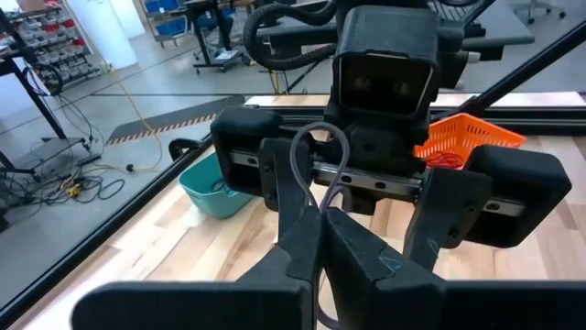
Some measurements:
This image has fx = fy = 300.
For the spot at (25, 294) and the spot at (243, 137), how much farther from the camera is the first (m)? about 0.210 m
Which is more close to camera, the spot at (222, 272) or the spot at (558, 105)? the spot at (222, 272)
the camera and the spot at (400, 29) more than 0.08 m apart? yes
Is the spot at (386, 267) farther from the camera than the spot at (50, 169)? no
